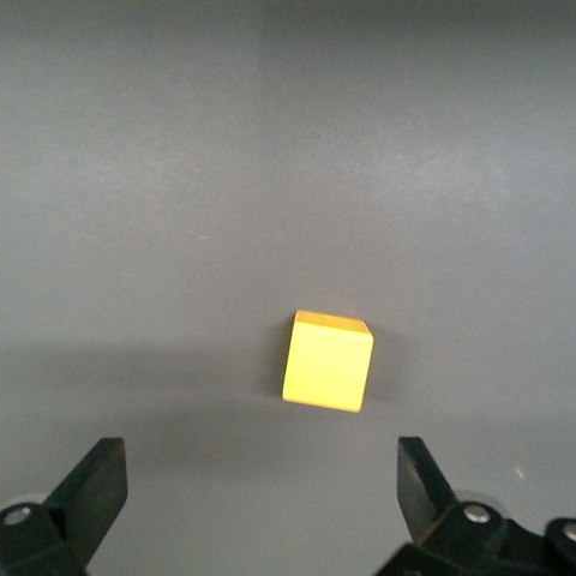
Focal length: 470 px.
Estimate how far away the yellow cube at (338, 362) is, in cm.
28.0
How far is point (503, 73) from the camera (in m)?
0.32
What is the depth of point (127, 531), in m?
0.35
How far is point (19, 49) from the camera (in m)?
0.32
